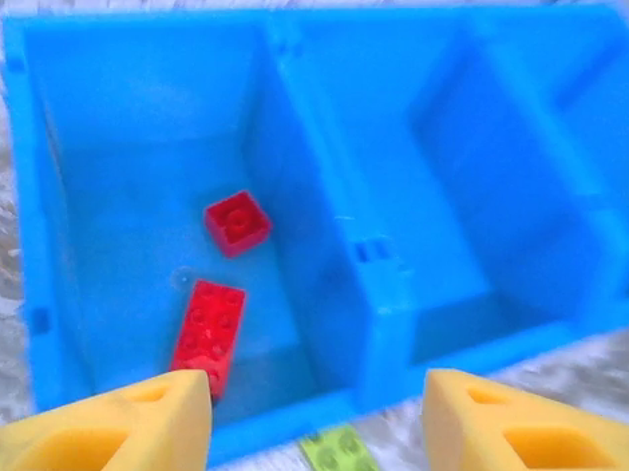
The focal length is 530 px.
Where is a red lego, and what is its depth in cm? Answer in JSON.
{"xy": [238, 224], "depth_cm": 35.2}
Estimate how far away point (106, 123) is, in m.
0.35
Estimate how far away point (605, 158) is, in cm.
45.6
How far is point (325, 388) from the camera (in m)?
0.31
